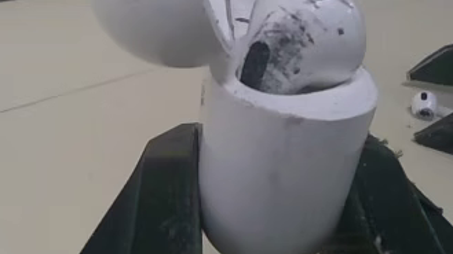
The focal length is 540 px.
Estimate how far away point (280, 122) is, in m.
0.060
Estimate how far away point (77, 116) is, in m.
0.277
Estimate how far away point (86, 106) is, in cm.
28.7
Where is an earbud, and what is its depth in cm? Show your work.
Position in the image: (302, 47)
Opposite edges: (247, 33), (364, 33)
Size in the image = 364 - 247 = 117 px
Physical size ≈ 1.4 cm
Distance = focal length · physical size / size in the image = 540 · 1.4 / 117 = 6.5 cm
